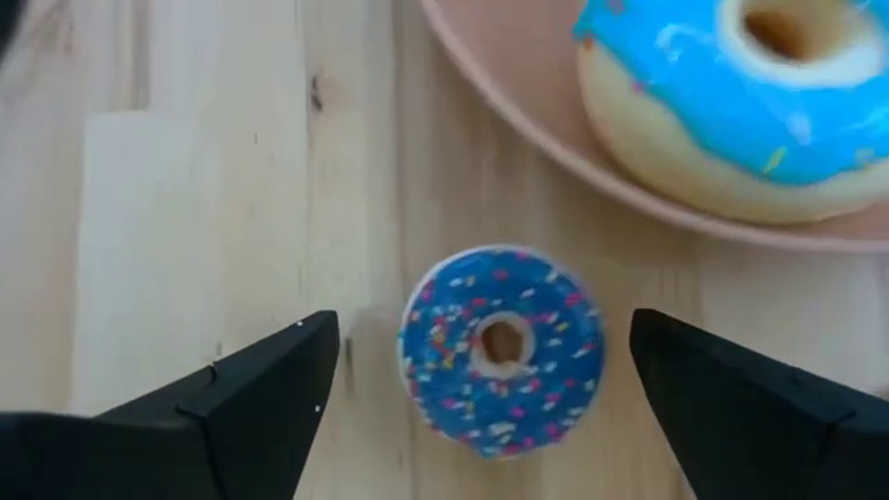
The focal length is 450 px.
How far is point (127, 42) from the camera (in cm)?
13.4
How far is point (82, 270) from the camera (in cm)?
12.7
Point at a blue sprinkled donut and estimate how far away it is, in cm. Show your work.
Position in the image: (504, 404)
Edge pixels: (410, 301), (591, 398)
Size in pixels = √((591 - 410)² + (398 - 301)²) = 205 px
Real size ≈ 4.5 cm
Depth = focal length × real size / size in pixels = 450 × 4.5 / 205 = 9.9 cm
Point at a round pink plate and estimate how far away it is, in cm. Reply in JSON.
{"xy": [504, 36], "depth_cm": 12.3}
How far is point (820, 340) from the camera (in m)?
0.108
